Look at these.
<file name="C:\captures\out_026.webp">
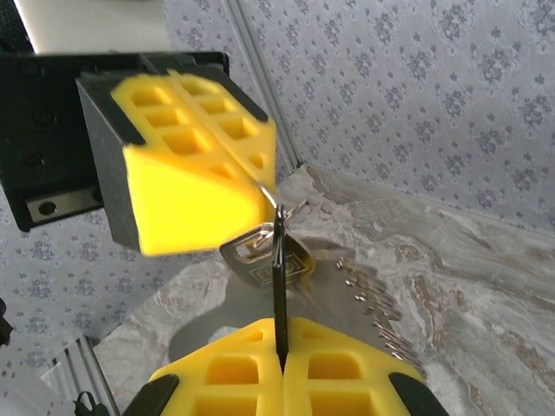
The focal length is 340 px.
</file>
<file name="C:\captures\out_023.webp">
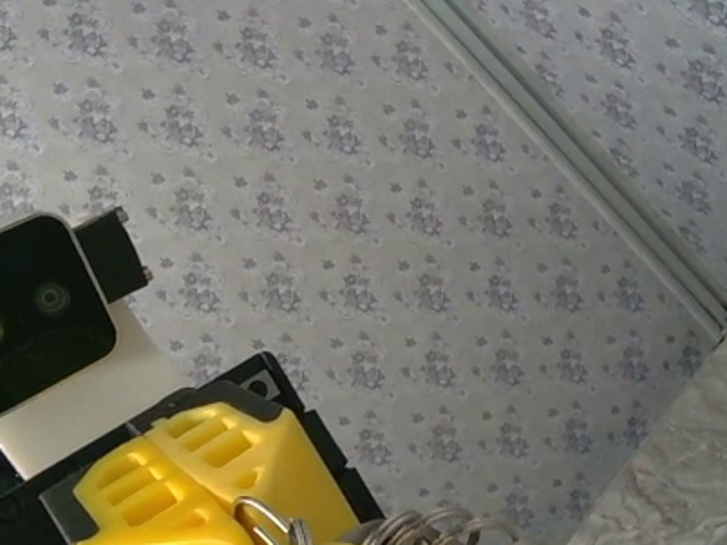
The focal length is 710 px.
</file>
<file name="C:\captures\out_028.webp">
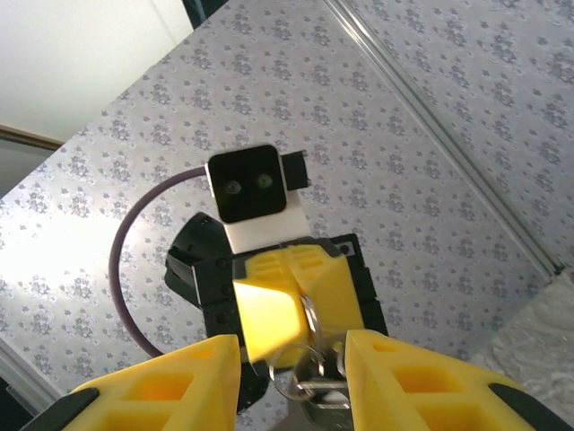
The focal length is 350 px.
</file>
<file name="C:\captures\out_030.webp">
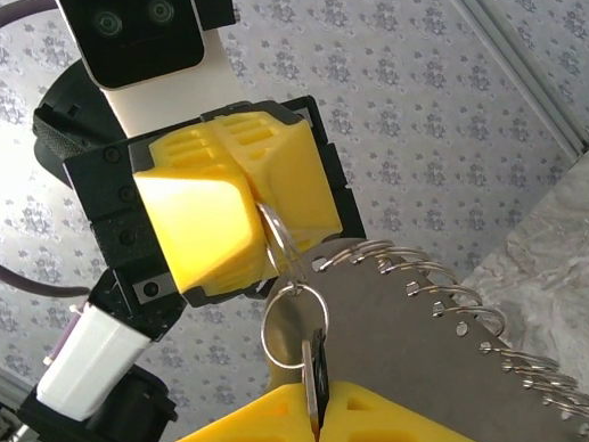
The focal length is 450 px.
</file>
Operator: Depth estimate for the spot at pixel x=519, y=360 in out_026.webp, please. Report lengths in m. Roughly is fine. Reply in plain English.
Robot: That's 0.46 m.
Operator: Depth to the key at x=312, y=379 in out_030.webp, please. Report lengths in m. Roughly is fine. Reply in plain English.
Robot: Looks like 0.08 m.
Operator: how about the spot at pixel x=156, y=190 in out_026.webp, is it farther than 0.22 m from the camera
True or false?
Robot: False.
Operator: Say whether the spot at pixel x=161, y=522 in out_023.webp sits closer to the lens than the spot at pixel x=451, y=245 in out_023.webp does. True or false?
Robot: True.
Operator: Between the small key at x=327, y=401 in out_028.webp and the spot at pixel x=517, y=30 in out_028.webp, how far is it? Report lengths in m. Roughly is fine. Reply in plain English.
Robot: Roughly 0.57 m in a straight line.
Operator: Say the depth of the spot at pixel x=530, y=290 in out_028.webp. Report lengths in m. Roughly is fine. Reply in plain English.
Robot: That's 0.83 m.
